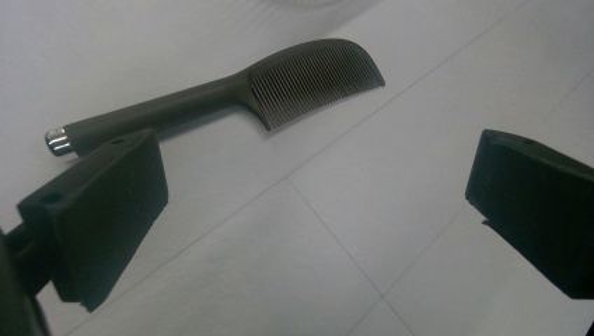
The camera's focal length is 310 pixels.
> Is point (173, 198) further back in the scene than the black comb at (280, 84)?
no
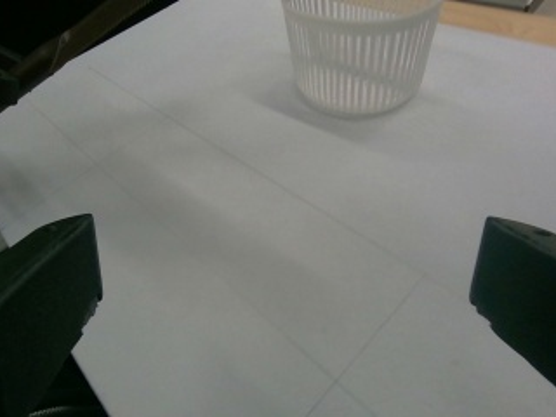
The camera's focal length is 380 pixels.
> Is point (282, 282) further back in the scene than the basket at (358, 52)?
no
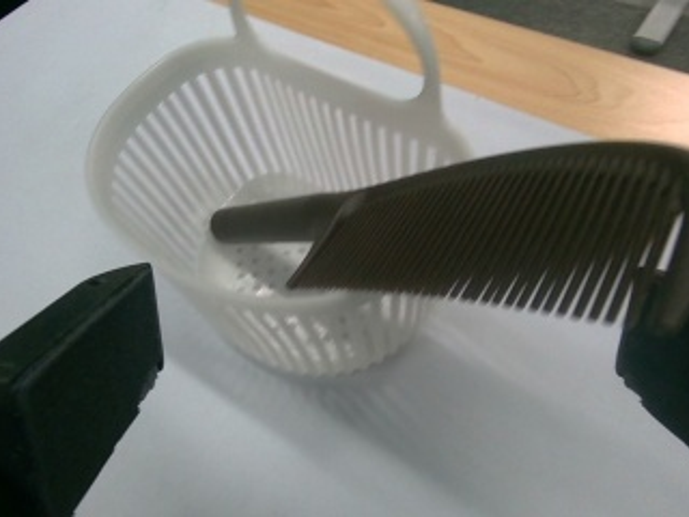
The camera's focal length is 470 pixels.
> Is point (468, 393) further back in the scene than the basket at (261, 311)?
yes
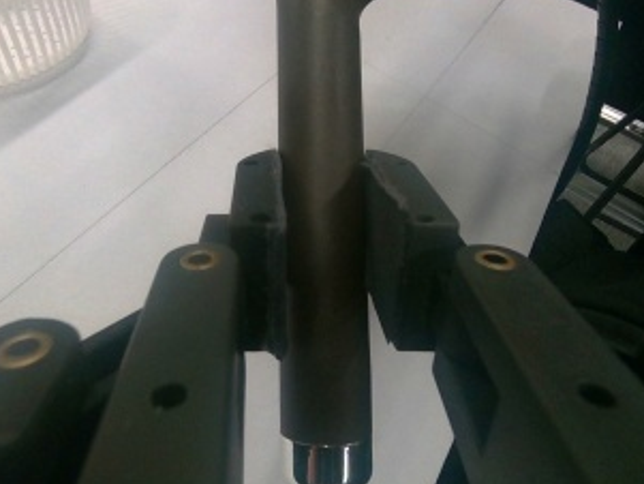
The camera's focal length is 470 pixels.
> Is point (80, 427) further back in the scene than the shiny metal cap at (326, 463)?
no
